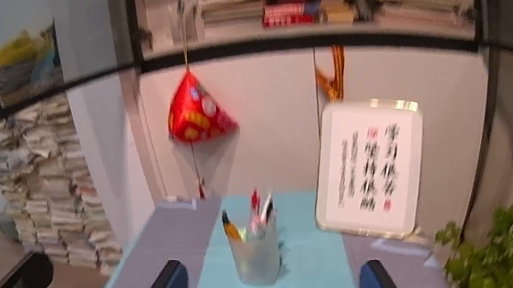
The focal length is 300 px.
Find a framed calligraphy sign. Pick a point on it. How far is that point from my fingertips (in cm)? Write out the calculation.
Where the fingertips would meet: pixel (277, 267), depth ≈ 12.9 cm
Framed calligraphy sign: pixel (368, 168), depth ≈ 51.6 cm
Ahead = object depth - fingertip depth = 51.6 - 12.9 = 38.7 cm
Right of the fingertips ≈ 16.6 cm
Down from the fingertips ≈ -6.8 cm
Straight-line distance = sqrt(ahead^2 + right^2 + down^2) = sqrt(38.7^2 + 16.6^2 + (-6.8)^2) = 42.7 cm
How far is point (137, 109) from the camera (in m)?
0.809
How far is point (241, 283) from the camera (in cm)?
45.4
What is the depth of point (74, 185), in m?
1.018
